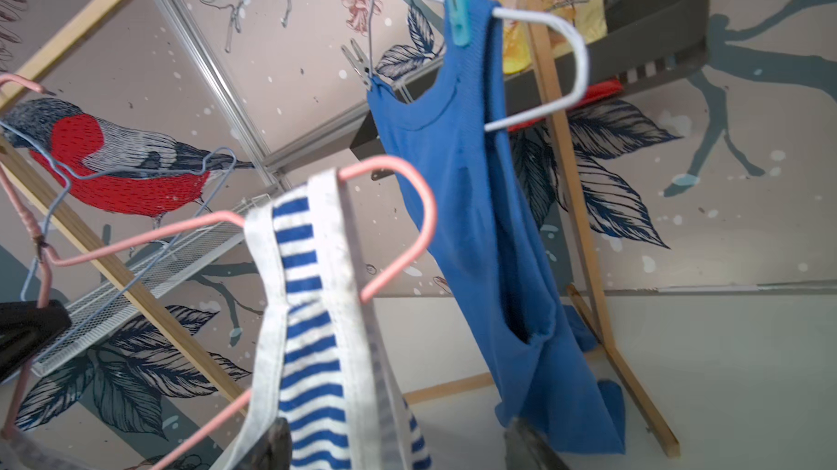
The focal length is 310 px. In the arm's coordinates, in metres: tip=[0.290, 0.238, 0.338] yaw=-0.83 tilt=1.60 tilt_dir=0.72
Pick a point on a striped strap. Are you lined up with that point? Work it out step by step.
Striped strap: at (316, 346)
Where the gripper would land, going straight down: below the image
Error right in the image ≈ -0.026 m
Error up in the image ≈ 0.028 m
Image right, in the arm's axes = (cos(yaw), sin(yaw)) = (cos(-0.83), sin(-0.83)) = (0.675, -0.738)
Image up, in the arm's axes = (-sin(yaw), cos(yaw)) = (0.738, 0.675)
Move = error right × image right + error up × image up = -0.026 × (0.675, -0.738) + 0.028 × (0.738, 0.675) = (0.003, 0.038) m
Target = tip + move = (0.290, 0.238) + (0.003, 0.038) = (0.293, 0.276) m
Length of the move = √(0.003² + 0.038²) = 0.038 m
Lined up (within 0.02 m)? 0.038 ≥ 0.02, so no
